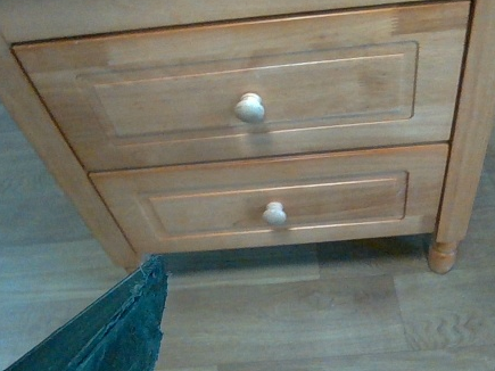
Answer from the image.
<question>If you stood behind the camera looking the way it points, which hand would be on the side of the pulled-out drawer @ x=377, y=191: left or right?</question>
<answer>Right</answer>
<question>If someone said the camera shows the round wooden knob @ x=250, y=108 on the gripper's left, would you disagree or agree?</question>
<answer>Agree</answer>
